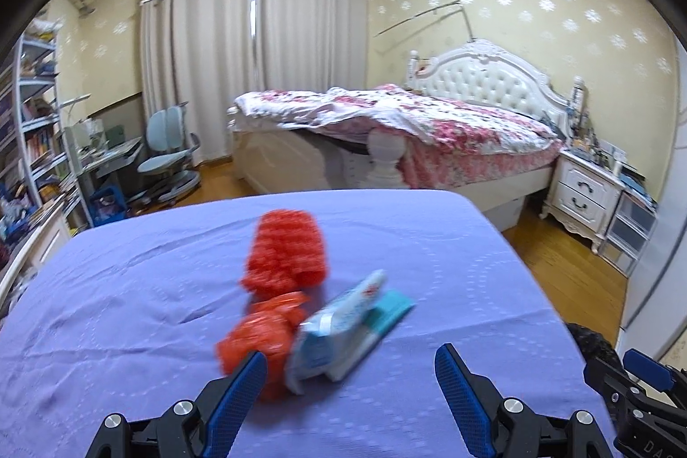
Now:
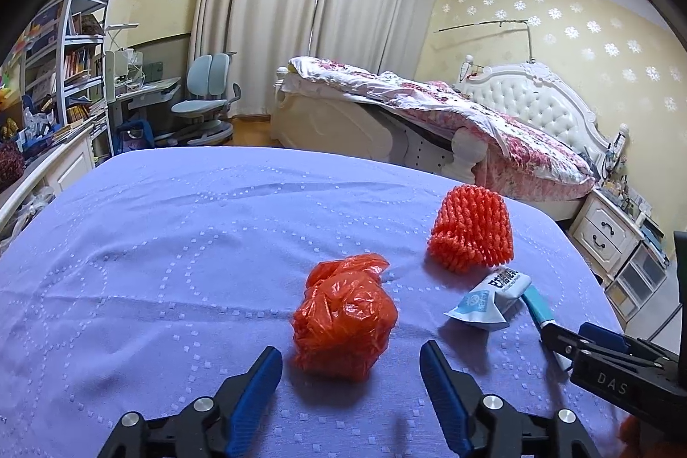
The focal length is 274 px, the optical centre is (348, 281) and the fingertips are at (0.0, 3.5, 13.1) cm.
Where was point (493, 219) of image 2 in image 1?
[295, 241]
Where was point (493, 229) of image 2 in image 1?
[296, 251]
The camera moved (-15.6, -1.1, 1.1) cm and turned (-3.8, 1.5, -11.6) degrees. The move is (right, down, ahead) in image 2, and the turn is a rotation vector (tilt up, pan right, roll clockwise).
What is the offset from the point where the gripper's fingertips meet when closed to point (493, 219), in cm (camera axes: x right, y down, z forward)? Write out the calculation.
Match in image 1: (295, 241)
Lens distortion: too large to triangulate
Depth by eye ≈ 19.0 cm
Right of the camera ≈ 11.5 cm
Down from the camera ≈ -4.9 cm
Offset = (right, down, depth) - fingertips = (11.5, -4.9, 19.0) - (0.0, 3.5, 13.1) = (11.5, -8.4, 5.9) cm
Between the fingers? no
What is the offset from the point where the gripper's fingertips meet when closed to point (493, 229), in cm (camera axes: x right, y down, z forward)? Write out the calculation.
Match in image 1: (296, 251)
Lens distortion: too large to triangulate
Depth by eye ≈ 18.9 cm
Right of the camera ≈ 11.3 cm
Down from the camera ≈ -4.1 cm
Offset = (right, down, depth) - fingertips = (11.3, -4.1, 18.9) - (0.0, 3.5, 13.1) = (11.3, -7.6, 5.8) cm
Between the fingers? no
